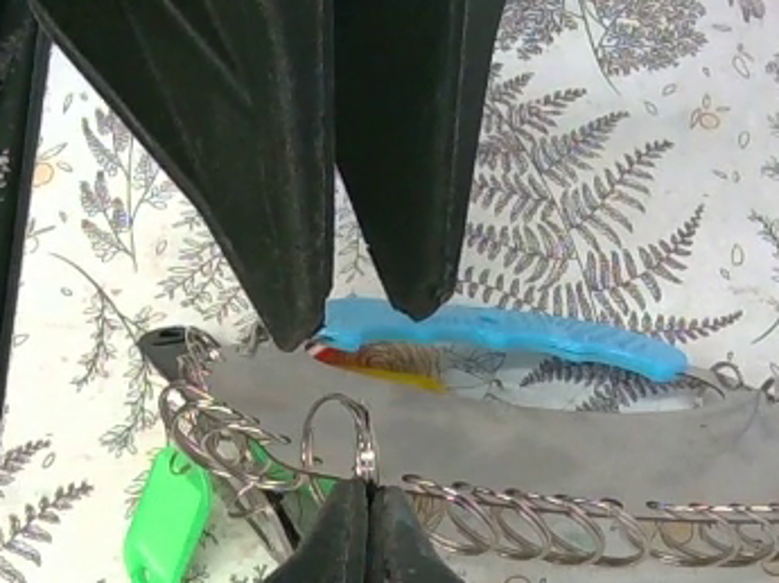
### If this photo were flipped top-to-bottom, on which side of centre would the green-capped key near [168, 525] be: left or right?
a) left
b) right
a) left

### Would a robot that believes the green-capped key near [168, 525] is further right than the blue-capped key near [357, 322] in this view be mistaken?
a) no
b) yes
b) yes

